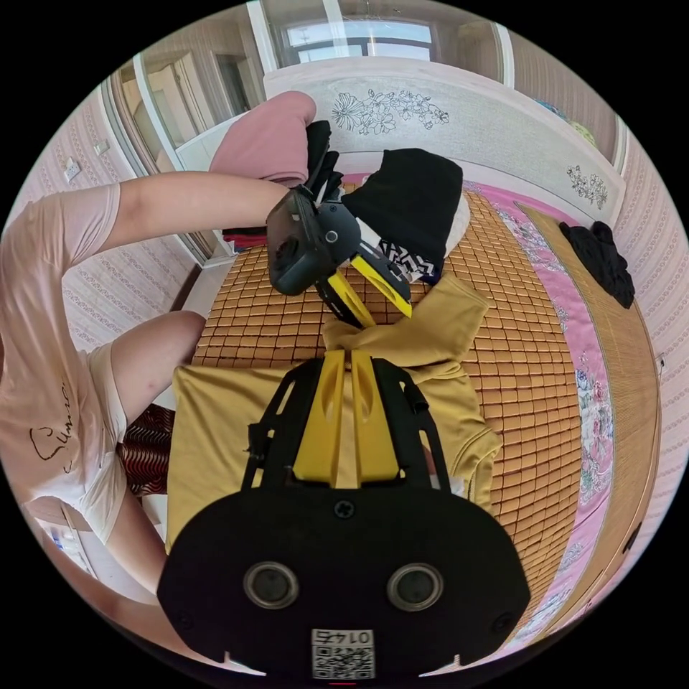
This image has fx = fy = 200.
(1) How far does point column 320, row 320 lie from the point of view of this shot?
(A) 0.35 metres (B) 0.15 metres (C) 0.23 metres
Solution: A
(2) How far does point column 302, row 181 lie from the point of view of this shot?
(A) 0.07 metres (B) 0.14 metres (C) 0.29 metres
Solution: C
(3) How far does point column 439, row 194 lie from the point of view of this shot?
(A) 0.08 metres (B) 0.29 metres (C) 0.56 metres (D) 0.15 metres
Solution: B
